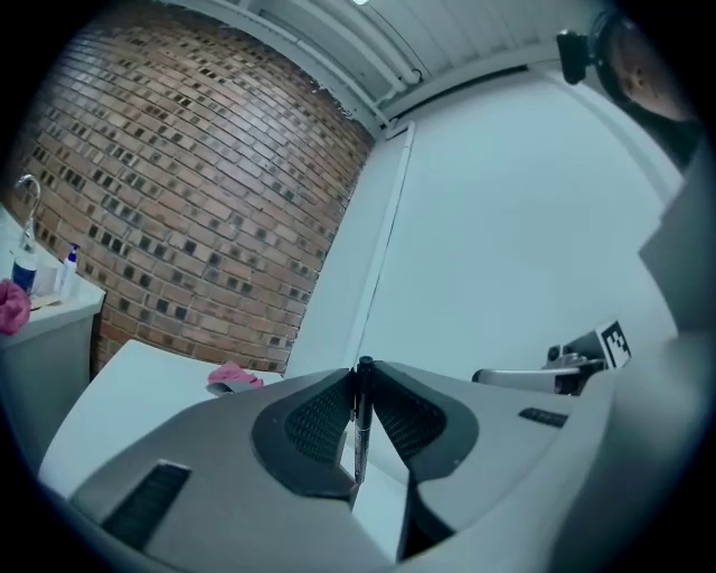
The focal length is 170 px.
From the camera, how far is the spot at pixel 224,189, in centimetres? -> It's about 53.5 centimetres away.
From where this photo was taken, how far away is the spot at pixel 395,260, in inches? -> About 22.2 inches.
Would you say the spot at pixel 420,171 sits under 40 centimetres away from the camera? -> no
